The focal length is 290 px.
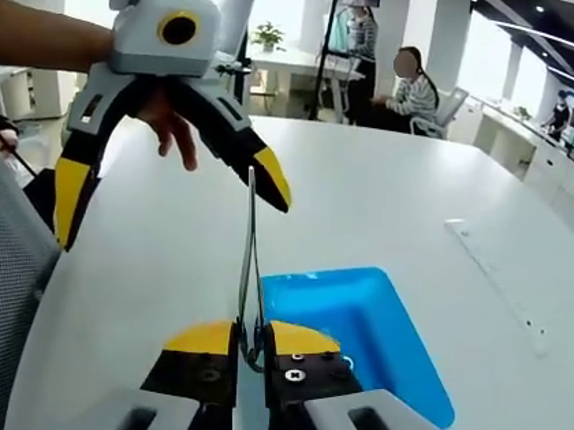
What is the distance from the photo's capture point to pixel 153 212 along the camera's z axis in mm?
353

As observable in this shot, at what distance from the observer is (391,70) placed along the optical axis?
386.1cm

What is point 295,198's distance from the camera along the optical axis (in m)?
0.436

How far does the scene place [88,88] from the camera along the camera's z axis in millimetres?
142

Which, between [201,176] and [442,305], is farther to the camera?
[201,176]

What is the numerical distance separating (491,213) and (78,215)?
0.688 m

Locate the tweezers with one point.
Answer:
[249, 249]

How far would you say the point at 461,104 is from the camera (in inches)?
70.79

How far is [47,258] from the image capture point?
242 mm

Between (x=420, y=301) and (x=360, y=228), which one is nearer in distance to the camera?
(x=420, y=301)

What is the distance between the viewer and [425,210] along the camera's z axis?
47.5cm

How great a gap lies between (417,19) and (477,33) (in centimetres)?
117.4

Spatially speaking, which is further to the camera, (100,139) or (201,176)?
(201,176)

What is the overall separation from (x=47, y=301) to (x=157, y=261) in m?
0.133

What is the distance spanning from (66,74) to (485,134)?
4.680m

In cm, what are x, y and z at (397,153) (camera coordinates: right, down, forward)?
(28.1, -15.0, 68.3)

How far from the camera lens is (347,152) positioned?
0.629 metres

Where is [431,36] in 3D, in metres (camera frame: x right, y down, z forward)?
(2.107, -2.415, 3.109)
